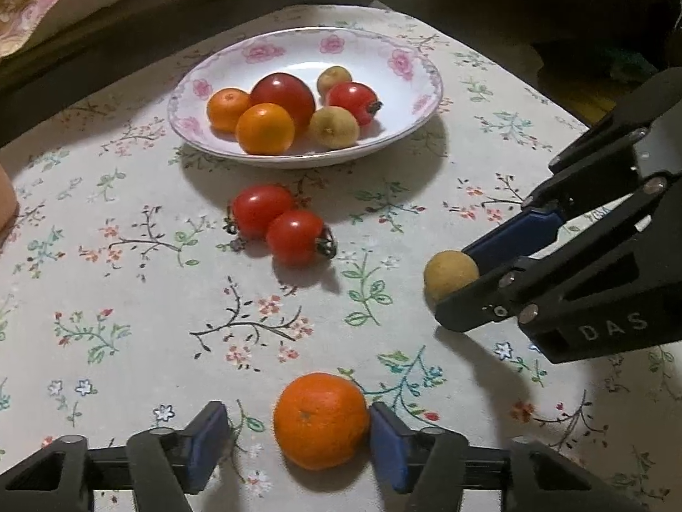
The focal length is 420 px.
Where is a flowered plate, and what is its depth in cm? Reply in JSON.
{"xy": [189, 125], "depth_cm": 24.5}
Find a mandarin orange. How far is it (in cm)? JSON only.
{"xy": [320, 420], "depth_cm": 14.1}
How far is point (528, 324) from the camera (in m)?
0.107
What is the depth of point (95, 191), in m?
0.260
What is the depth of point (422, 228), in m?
0.216
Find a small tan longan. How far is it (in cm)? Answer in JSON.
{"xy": [450, 276], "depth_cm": 17.6}
